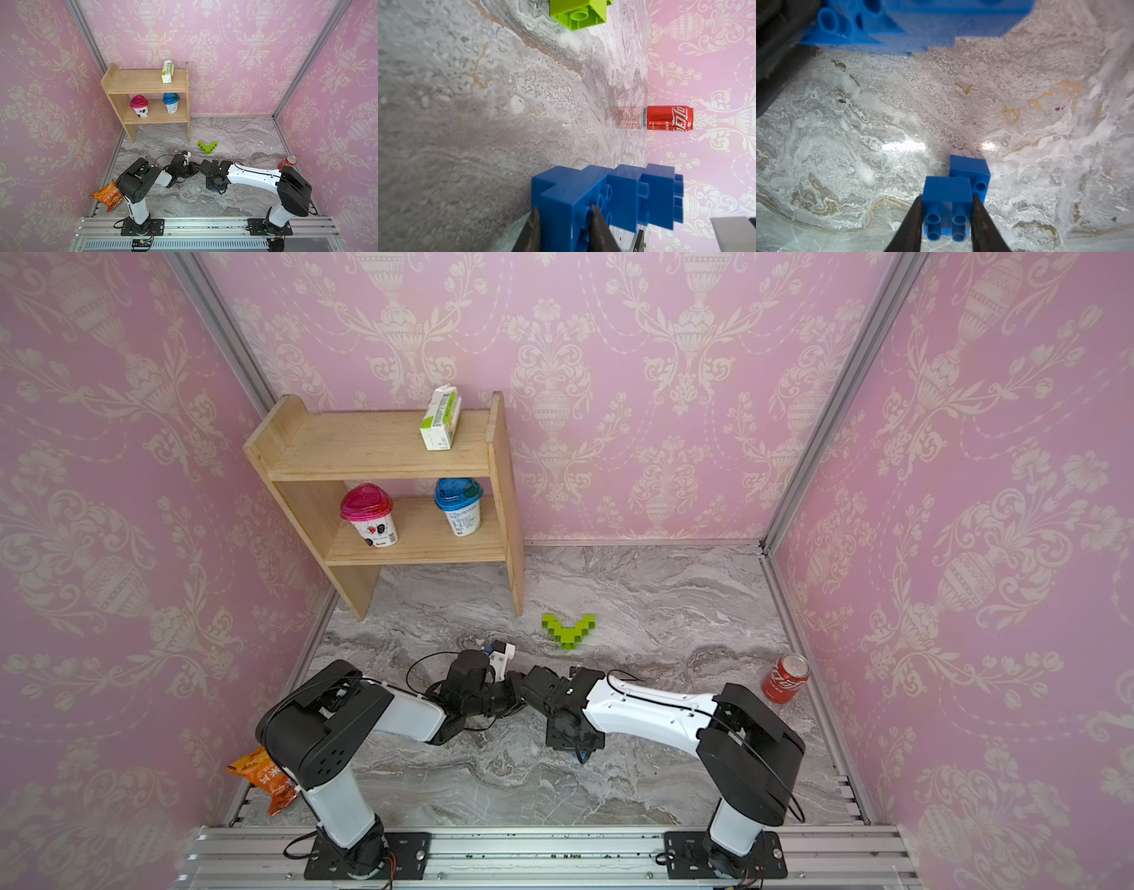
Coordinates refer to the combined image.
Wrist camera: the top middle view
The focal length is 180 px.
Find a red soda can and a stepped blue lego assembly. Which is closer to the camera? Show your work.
Red soda can: at (668, 118), depth: about 47.5 cm
Stepped blue lego assembly: at (616, 194), depth: about 11.7 cm
Depths: 11.7 < 47.5
Closer: stepped blue lego assembly
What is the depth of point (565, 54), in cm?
14.8
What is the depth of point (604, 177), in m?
0.116
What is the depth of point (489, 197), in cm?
8.9
